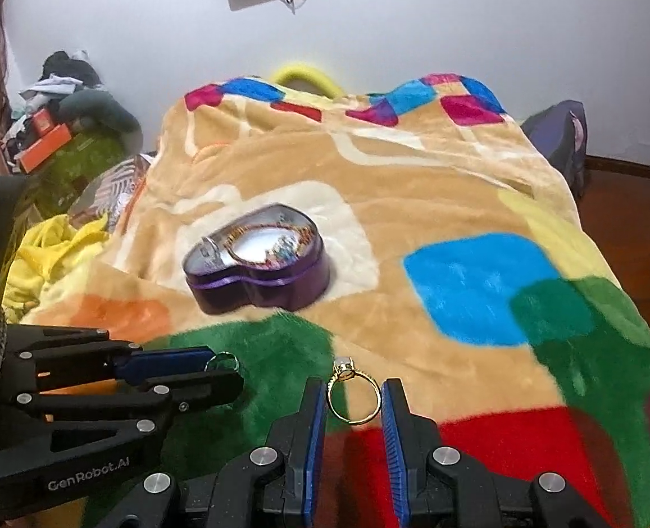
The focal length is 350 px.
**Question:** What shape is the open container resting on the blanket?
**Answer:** The open container is heart-shaped.

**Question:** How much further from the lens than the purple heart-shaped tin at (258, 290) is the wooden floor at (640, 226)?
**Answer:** 800 millimetres

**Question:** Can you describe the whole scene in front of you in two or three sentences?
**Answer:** I'm looking across a bed or similar surface covered with a colourful, soft blanket, with an open tin of jewellery on it and black gripper jaws in the foreground, near which are two rings. A pile of assorted items sits at the left, including yellow fabric. A plain pale wall is behind, and a strip of reddish-brown floor shows at the right.

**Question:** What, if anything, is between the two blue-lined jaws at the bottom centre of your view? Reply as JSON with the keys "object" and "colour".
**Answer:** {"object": "ring with a clear stone", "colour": "gold"}

